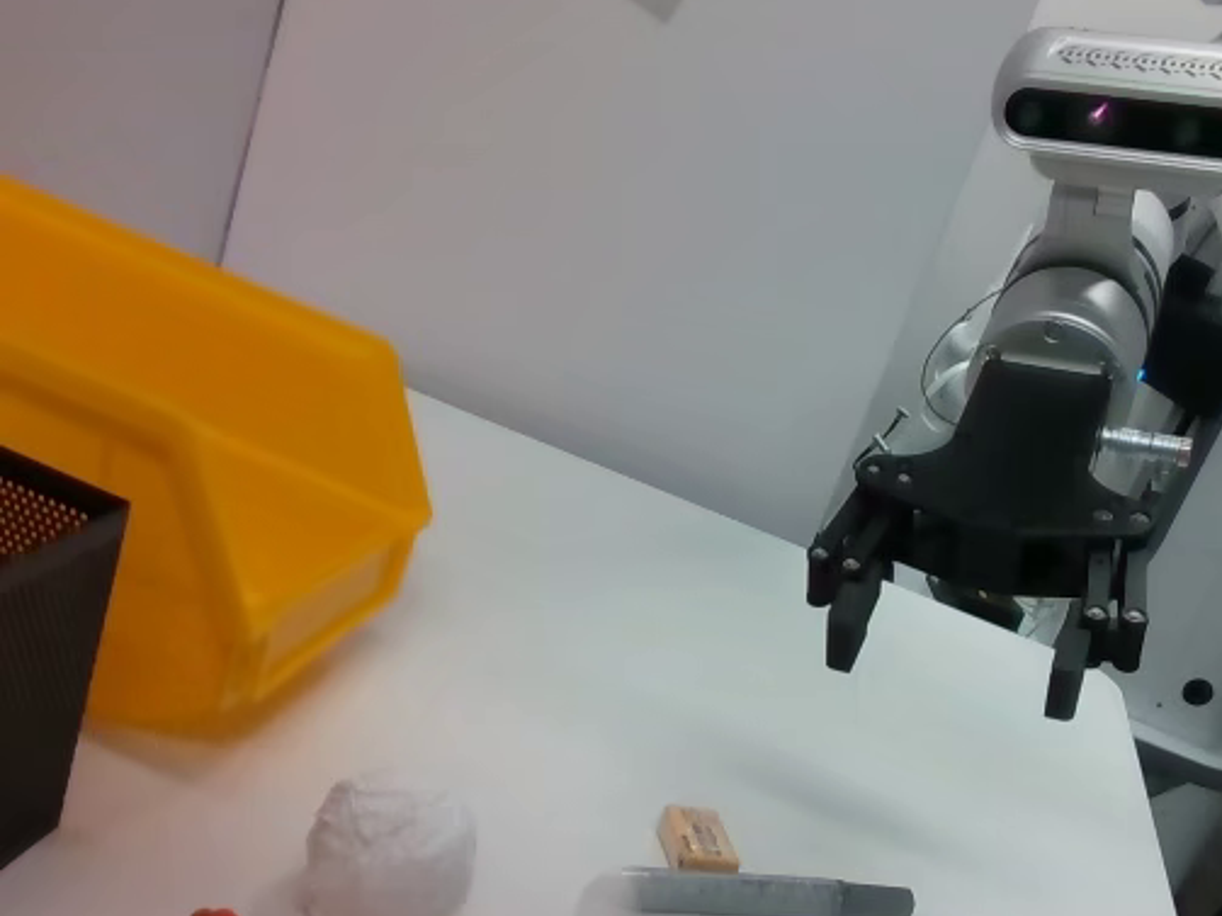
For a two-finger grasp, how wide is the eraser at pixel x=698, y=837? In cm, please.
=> The eraser at pixel x=698, y=837: about 2.6 cm.
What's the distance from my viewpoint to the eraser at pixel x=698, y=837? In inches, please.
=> It's about 21.1 in away.
